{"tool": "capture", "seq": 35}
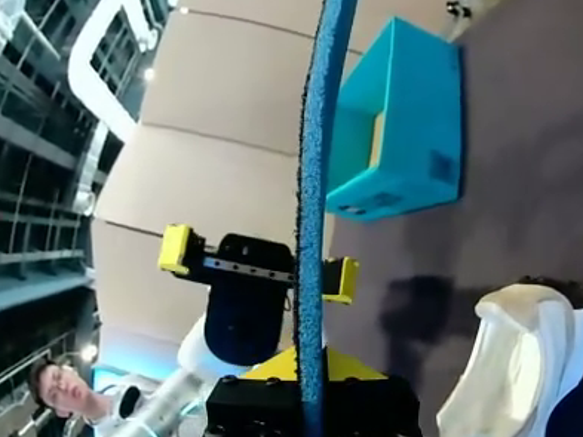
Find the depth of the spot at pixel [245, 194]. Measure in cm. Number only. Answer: 180
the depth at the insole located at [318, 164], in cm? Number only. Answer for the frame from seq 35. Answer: 8
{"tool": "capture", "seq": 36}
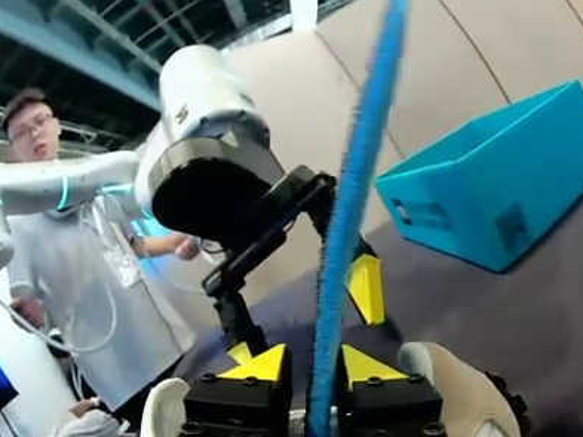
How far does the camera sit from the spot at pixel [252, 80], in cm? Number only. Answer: 161
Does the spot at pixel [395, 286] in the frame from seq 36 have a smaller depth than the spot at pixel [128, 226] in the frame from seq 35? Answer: yep
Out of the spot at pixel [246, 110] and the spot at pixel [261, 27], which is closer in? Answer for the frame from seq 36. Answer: spot at pixel [246, 110]
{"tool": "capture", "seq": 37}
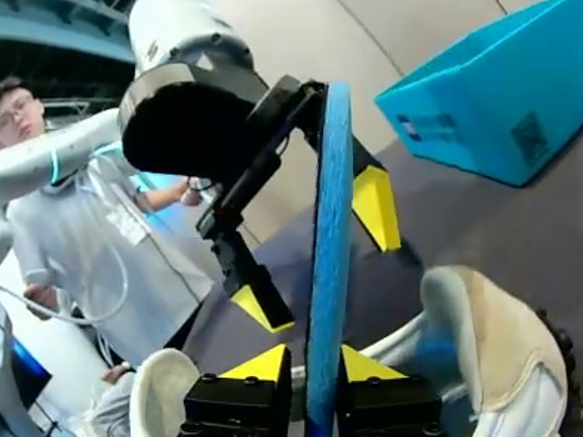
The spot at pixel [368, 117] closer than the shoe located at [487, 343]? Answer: nope
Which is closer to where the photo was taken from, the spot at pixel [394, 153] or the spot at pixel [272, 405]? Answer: spot at pixel [272, 405]
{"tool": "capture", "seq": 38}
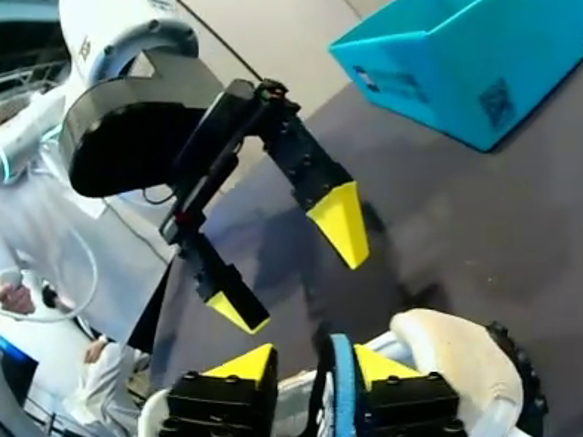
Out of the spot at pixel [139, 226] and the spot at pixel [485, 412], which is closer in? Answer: spot at pixel [485, 412]
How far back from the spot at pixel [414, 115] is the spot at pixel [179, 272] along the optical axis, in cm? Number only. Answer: 33
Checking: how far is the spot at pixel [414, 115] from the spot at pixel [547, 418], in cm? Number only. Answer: 40
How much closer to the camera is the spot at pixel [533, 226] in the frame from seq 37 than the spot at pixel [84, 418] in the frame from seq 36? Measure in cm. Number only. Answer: 95
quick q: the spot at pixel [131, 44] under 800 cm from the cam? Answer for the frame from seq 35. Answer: yep
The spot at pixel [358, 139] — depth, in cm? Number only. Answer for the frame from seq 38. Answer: 51
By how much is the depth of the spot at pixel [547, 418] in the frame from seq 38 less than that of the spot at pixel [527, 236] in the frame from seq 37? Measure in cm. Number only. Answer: 11
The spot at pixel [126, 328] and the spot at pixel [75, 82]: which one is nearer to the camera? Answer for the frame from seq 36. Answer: spot at pixel [126, 328]
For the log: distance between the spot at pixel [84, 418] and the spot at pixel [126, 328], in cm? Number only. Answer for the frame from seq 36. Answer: 113
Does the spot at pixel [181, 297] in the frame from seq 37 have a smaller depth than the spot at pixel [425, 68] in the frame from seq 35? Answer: nope
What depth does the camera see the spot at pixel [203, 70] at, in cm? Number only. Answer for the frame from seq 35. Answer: 178
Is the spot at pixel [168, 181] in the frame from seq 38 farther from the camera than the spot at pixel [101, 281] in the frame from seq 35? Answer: nope
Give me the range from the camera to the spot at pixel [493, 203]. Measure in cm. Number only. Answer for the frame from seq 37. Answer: 28
